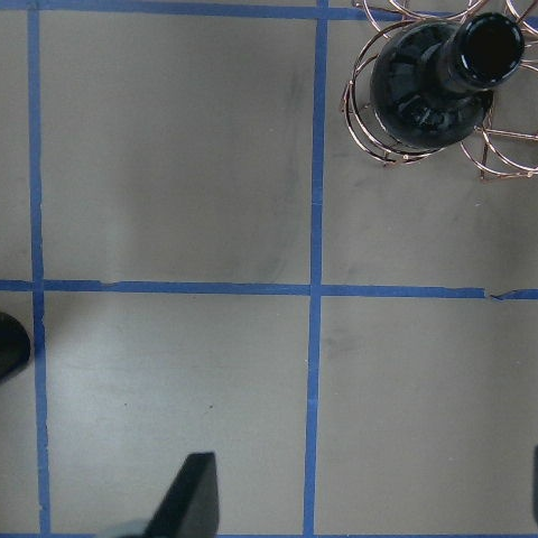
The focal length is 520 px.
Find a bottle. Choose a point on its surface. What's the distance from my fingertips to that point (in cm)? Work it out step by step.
Where the fingertips would meet: at (372, 460), depth ~ 16.0 cm
Bottle: at (436, 73), depth ~ 24.5 cm
Ahead = object depth - fingertip depth = 24.5 - 16.0 = 8.5 cm
Right of the fingertips ~ 3.6 cm
Down from the fingertips ~ -15.1 cm
Distance = sqrt(ahead**2 + right**2 + down**2) = sqrt(8.5**2 + 3.6**2 + (-15.1)**2) = 17.7 cm
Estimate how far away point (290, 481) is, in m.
0.48
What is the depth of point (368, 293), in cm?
46.7
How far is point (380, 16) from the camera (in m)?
0.44
